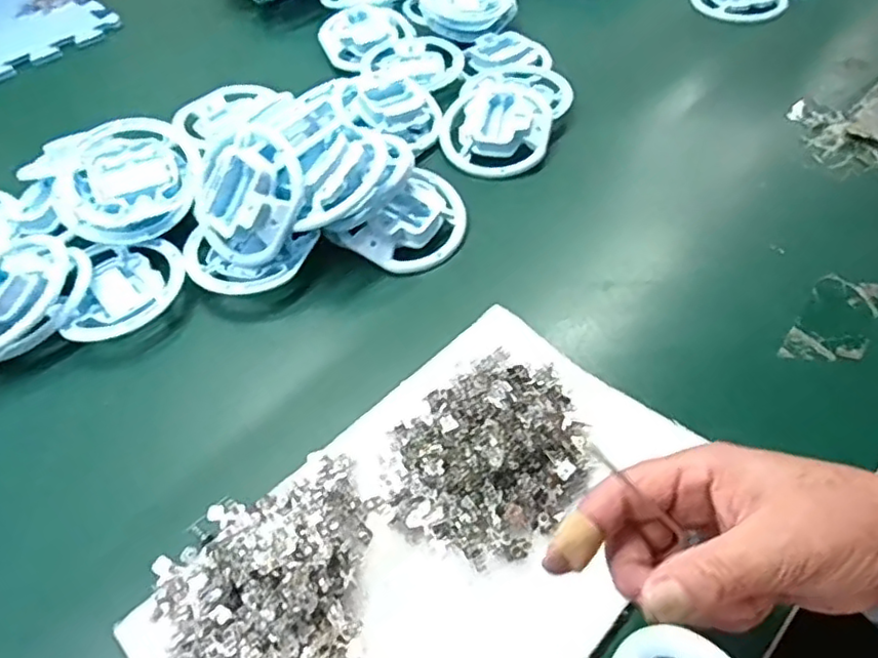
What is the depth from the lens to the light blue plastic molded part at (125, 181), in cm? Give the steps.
Edge pixels: (52, 183), (196, 183)
True span across the line of sight ≈ 11.8 cm
Apparent span = 196 - 52 = 144 px
Focal length ≈ 650 px
Depth = focal length × true span / apparent span = 650 × 11.8 / 144 = 53.3 cm
